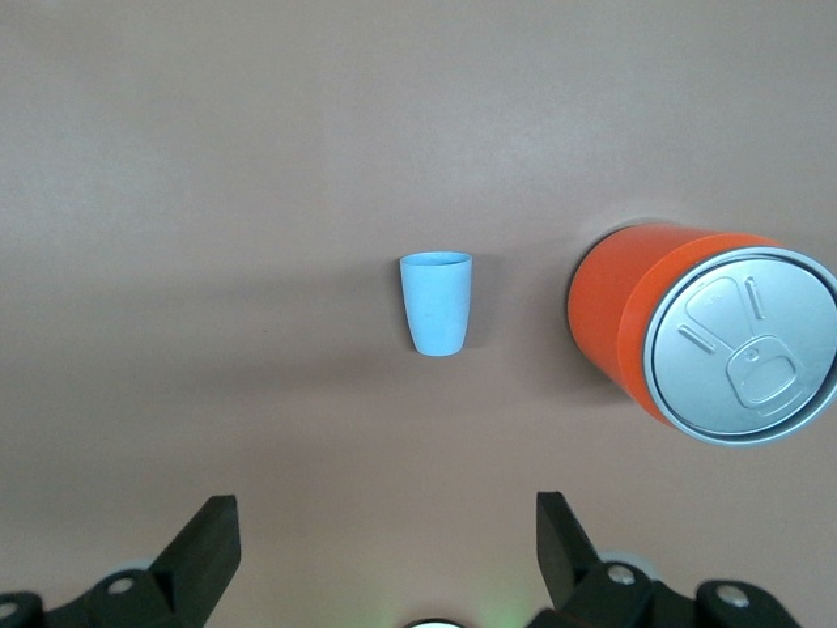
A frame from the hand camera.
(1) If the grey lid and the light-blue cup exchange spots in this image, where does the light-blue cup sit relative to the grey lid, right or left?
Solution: right
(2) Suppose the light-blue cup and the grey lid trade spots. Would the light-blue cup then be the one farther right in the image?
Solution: yes
